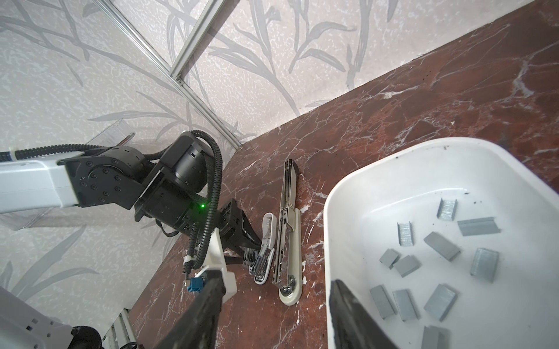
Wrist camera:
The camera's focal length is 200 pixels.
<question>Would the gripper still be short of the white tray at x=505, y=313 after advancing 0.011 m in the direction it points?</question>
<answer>yes</answer>
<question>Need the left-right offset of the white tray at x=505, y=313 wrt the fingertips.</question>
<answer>177 mm right</answer>
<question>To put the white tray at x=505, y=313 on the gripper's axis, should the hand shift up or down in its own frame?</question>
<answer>down</answer>
